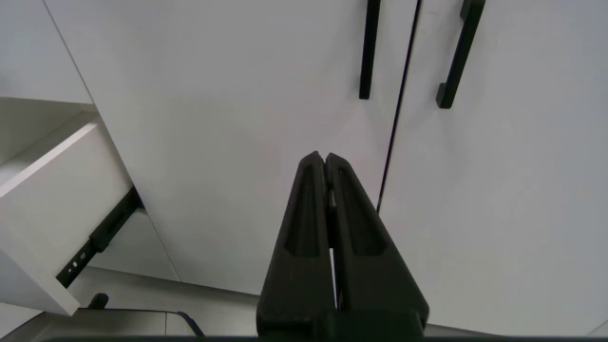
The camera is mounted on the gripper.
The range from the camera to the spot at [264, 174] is sixteen inches.
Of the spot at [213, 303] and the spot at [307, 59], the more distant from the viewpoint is the spot at [213, 303].
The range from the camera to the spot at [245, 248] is twenty-one inches.
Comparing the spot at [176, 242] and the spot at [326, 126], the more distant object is the spot at [176, 242].
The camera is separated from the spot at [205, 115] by fourteen inches.
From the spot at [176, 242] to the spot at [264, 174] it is eleven inches.
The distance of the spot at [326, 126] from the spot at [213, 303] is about twenty-two inches.
